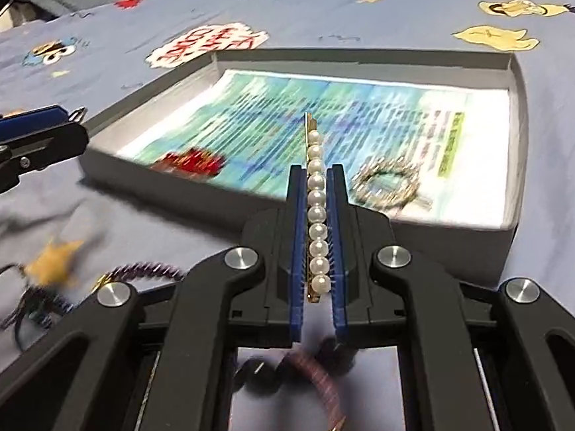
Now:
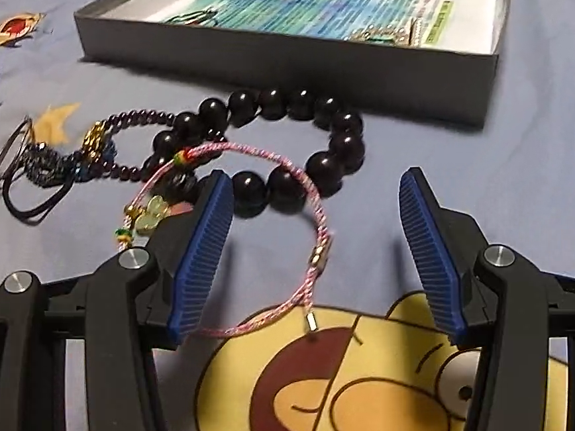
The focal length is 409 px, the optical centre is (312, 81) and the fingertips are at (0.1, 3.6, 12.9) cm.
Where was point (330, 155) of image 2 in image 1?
[341, 341]
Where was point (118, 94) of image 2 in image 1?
[123, 236]
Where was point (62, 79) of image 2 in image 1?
[63, 207]
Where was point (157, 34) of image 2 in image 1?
[157, 178]
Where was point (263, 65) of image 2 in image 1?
[267, 215]
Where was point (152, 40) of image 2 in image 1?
[151, 182]
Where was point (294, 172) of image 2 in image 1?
[304, 367]
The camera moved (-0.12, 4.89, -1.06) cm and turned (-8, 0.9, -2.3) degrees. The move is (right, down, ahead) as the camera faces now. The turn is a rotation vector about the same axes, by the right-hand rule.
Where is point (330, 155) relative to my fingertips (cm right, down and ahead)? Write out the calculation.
Match in image 1: (341, 341)
Lens distortion: too large to triangulate
Depth by eye ≈ 15.0 cm
Right of the camera = (x − centre x) × depth ÷ focal length = (330 − 312) × 15.0 ÷ 409 = 0.7 cm
Down from the camera = (y − centre y) × depth ÷ focal length = (155 − 81) × 15.0 ÷ 409 = 2.7 cm
Offset = (right, down, depth) − fingertips = (0.7, 2.7, 15.0) − (0.1, 3.6, 12.9) = (0.6, -0.9, 2.1) cm
Between the fingers? no
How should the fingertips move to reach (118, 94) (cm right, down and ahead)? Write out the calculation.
Match in image 1: (123, 236)
Lens distortion: too large to triangulate
Depth by eye ≈ 23.2 cm
Right of the camera ≈ -11.9 cm
Down from the camera ≈ 0.8 cm
Offset = (right, down, depth) − fingertips = (-11.9, 0.8, 23.2) − (0.1, 3.6, 12.9) = (-12.0, -2.8, 10.3) cm
Between the fingers? no
